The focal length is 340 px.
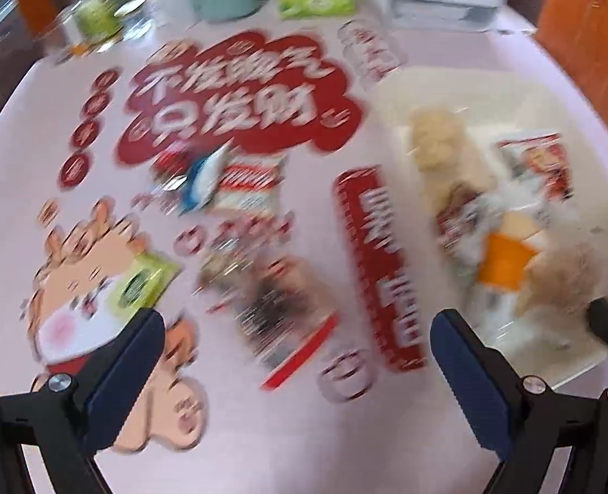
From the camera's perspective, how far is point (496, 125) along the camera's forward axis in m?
0.368

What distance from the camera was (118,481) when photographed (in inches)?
8.52

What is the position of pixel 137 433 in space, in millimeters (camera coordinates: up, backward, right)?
(-169, -239, -144)

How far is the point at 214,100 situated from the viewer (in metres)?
0.403

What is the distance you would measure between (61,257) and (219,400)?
0.785 ft

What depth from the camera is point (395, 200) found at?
332 mm

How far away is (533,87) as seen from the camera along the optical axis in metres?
0.312

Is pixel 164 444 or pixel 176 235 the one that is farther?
pixel 176 235

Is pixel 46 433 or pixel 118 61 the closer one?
pixel 46 433

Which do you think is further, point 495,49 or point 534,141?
point 495,49

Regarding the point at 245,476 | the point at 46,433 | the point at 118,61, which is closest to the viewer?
the point at 46,433

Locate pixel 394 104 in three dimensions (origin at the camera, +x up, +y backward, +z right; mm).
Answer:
(153, -334, 100)

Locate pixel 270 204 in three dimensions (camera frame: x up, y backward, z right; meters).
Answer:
(0.041, -0.327, -0.033)

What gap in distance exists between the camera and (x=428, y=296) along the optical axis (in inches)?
11.40

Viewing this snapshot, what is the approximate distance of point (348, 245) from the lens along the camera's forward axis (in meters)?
0.313

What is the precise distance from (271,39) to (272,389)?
0.494 metres

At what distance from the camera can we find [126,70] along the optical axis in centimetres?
45.2

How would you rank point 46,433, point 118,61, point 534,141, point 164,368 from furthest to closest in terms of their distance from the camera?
point 118,61 → point 534,141 → point 164,368 → point 46,433

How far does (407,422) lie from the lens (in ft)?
0.801

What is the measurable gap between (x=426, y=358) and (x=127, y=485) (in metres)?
0.291

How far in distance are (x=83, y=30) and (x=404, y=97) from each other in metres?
0.603

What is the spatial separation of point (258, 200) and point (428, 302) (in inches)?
7.32

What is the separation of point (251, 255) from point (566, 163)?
352mm
